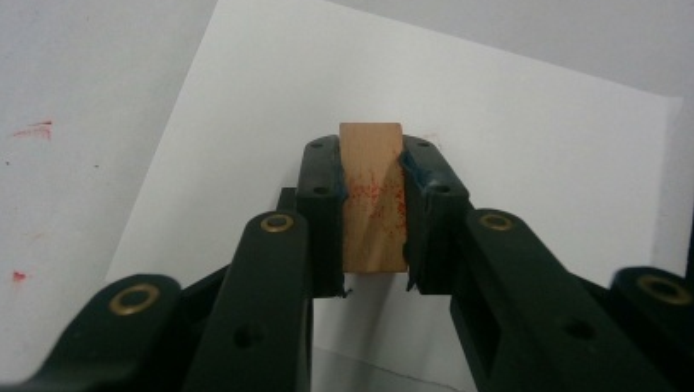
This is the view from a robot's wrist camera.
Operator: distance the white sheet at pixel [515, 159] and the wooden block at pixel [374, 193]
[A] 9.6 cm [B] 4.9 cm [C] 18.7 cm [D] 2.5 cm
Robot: B
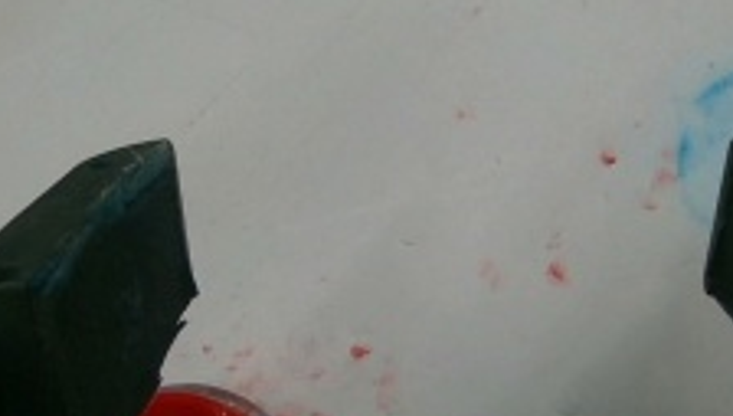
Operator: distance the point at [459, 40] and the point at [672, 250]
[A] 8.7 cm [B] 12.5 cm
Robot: A
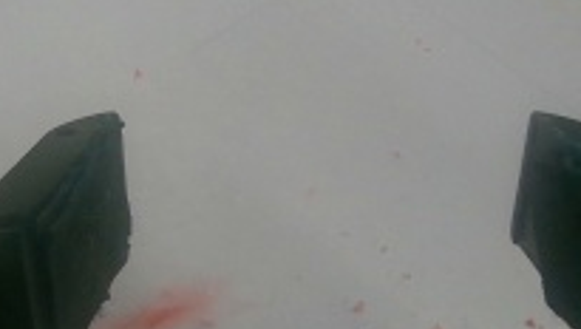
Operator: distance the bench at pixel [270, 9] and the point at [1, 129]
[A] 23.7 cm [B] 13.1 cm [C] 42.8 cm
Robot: B
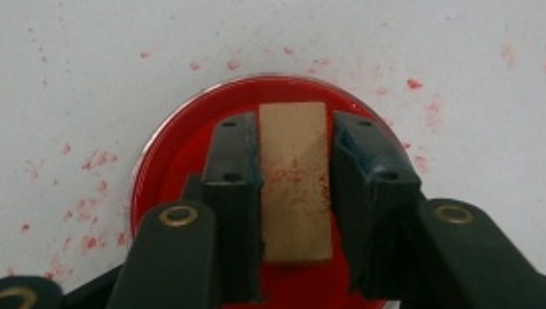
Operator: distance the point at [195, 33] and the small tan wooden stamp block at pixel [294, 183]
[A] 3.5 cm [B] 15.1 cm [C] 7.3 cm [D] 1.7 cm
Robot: C
